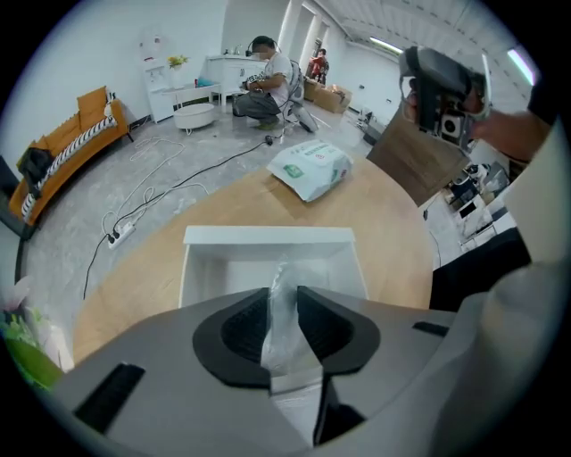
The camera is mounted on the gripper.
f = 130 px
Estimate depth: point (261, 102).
Looks like 40.0 in.
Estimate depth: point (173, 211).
Looks like 27.0 in.
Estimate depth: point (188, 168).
Looks like 34.5 in.
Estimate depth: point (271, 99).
Looks like 40.7 in.
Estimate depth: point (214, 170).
Looks like 35.8 in.
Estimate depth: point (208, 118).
Looks like 43.9 in.
